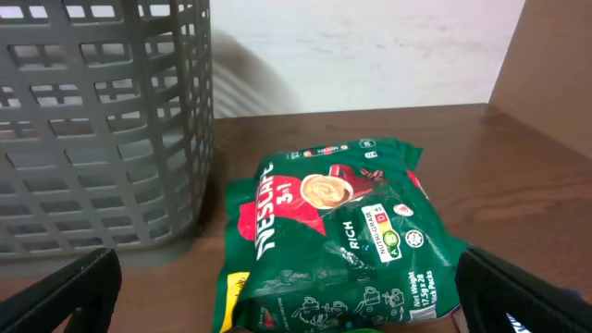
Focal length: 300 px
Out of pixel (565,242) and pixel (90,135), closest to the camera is pixel (90,135).
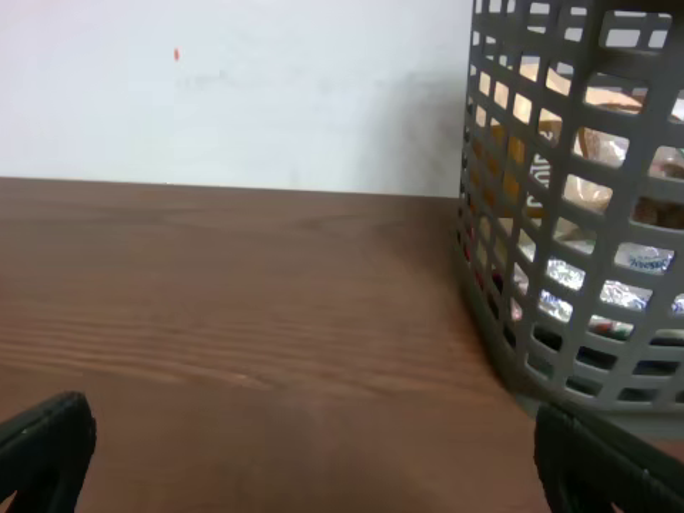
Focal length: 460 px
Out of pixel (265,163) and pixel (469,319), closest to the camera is pixel (469,319).
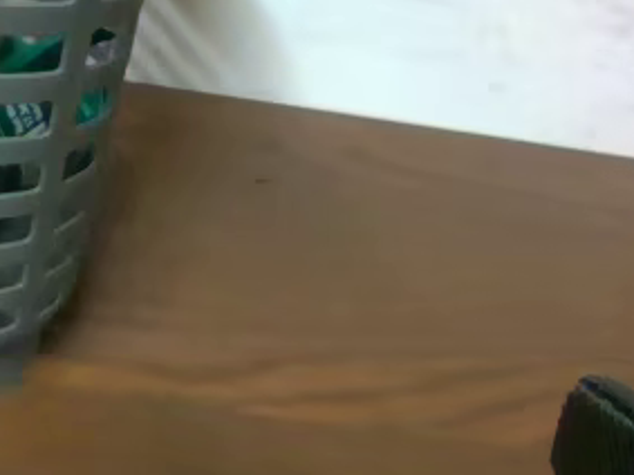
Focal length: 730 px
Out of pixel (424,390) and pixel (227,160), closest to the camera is pixel (424,390).
